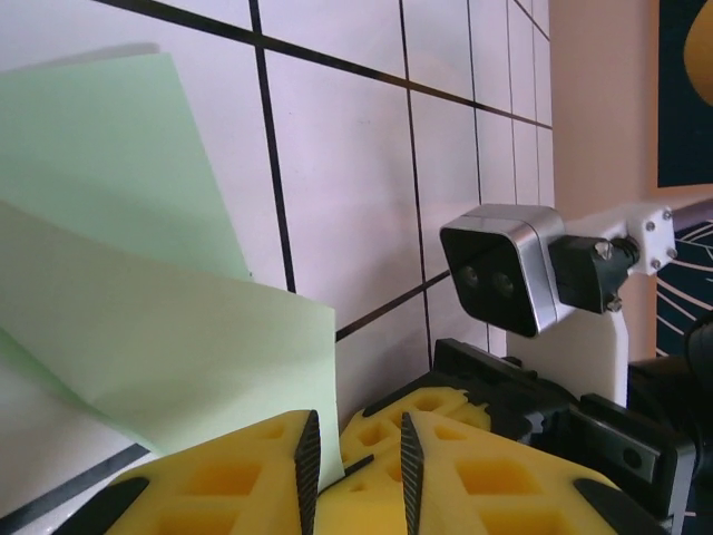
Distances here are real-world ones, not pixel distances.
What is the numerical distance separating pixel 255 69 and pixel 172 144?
0.130 feet

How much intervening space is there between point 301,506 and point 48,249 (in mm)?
69

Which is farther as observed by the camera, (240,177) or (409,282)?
(409,282)

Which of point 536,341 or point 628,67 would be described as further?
point 628,67

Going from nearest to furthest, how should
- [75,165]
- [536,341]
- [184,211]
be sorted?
[75,165], [184,211], [536,341]

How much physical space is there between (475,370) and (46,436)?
14.8 cm

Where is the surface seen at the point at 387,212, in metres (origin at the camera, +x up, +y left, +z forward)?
(0.026, -0.015, 0.197)

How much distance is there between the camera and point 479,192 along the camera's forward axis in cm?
30.2

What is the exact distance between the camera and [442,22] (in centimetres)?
24.7

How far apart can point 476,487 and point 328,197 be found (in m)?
0.112

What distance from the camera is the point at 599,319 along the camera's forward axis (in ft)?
0.489

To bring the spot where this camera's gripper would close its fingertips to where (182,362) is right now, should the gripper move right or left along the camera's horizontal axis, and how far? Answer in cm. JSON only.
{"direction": "left", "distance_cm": 4.4}

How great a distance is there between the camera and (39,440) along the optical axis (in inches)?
3.32

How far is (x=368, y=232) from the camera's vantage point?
183 mm

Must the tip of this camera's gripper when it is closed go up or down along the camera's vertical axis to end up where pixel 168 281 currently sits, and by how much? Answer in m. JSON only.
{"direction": "up", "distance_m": 0.031}

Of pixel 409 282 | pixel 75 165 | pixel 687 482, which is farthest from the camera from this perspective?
pixel 409 282

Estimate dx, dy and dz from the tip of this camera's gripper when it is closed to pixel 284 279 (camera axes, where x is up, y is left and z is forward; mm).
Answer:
(31, 24, 48)

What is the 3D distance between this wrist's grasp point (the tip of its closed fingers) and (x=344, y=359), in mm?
77

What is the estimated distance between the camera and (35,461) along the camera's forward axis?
84mm

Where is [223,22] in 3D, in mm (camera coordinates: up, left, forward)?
(68, 36, 120)

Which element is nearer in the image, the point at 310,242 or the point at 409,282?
the point at 310,242

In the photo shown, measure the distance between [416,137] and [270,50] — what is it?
0.335 feet

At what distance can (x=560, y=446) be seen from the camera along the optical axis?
0.496 feet

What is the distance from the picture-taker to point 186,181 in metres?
0.111

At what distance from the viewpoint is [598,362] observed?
155mm

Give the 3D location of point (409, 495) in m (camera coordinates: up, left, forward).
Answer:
(-0.047, -0.011, 0.091)

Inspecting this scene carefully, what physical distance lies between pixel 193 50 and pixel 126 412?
90mm
